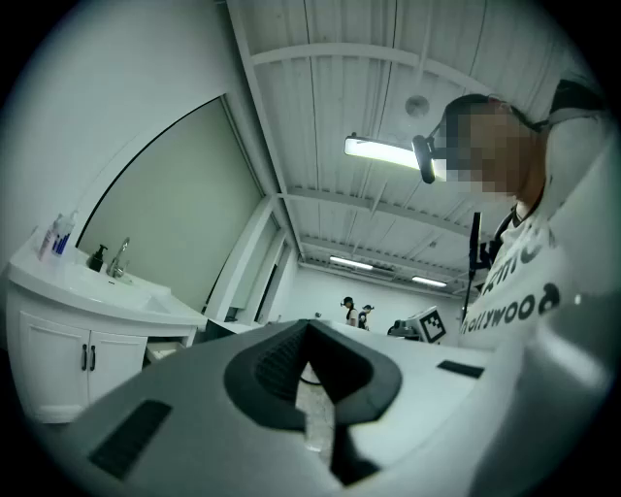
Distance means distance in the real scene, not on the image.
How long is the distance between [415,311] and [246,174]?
17.192 feet

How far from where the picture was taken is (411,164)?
1170 millimetres

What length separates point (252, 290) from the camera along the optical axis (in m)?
2.632

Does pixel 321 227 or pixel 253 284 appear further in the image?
pixel 321 227

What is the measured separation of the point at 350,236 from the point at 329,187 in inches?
53.53

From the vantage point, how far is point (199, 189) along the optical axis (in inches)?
46.72

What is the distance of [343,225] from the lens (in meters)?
2.974

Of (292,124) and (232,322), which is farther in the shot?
(232,322)

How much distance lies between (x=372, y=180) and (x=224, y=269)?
7.863 ft

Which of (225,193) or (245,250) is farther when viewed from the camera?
(245,250)

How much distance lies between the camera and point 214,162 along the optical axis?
1.250 metres

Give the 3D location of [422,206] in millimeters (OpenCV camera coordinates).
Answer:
(1786, -663, 1898)

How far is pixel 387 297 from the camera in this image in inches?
152.16

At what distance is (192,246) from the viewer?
50.58 inches

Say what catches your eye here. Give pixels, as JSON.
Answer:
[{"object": "faucet", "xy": [118, 257]}]

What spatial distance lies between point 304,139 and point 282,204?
1.301 m

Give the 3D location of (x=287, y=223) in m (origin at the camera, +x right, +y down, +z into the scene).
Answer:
(-0.444, -0.550, 3.177)

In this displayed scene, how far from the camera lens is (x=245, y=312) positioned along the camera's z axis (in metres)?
2.474
